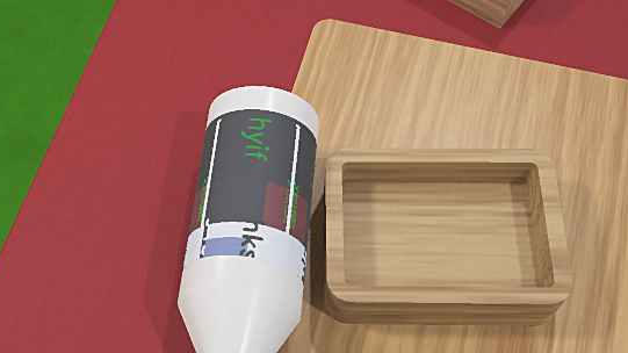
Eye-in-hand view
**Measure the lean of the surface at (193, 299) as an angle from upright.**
approximately 37 deg

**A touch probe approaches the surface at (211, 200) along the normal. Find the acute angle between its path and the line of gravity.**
approximately 37 deg

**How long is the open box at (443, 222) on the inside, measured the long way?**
approximately 4 inches

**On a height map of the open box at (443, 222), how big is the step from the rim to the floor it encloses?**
approximately 1 inch

